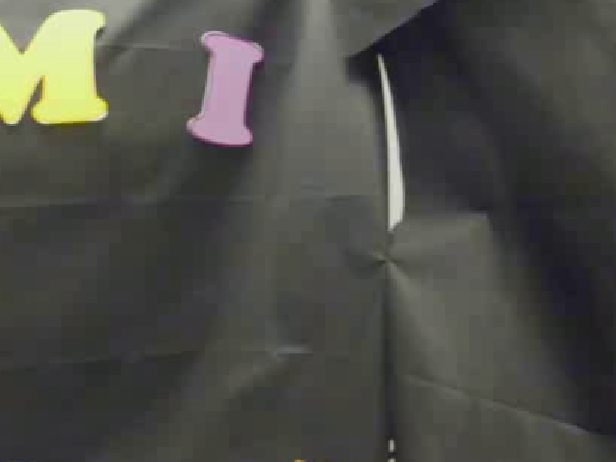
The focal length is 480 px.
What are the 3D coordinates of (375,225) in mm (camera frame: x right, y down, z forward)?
(166, -17, 1172)

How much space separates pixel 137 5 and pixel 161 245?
0.704 m

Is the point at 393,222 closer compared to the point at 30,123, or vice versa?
the point at 30,123

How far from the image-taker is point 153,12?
1.056 m

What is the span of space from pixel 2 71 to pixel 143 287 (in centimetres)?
70.3

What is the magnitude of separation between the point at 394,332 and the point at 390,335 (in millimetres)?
19

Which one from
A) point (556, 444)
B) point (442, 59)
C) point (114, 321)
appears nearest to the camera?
point (556, 444)

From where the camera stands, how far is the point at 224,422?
1.166 meters

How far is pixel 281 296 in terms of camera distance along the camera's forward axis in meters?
1.196

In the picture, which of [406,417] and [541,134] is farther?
[406,417]

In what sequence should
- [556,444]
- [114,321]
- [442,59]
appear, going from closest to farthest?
1. [556,444]
2. [442,59]
3. [114,321]

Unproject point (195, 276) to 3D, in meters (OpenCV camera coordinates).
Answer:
(-0.267, 0.125, 1.129)

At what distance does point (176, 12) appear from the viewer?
1.084 meters

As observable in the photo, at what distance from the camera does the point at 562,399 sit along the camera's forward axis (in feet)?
2.206

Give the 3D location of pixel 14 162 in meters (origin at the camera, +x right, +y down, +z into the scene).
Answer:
(-0.652, -0.199, 0.948)

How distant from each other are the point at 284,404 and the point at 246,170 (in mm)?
687

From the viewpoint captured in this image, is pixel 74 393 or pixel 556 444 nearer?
pixel 556 444

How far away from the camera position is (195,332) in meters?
1.136

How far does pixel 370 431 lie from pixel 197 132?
37.57 inches

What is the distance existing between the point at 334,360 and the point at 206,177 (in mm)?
600

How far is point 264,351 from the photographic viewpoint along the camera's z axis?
119.1cm

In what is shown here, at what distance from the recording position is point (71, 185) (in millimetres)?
1003

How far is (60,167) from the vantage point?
3.254ft
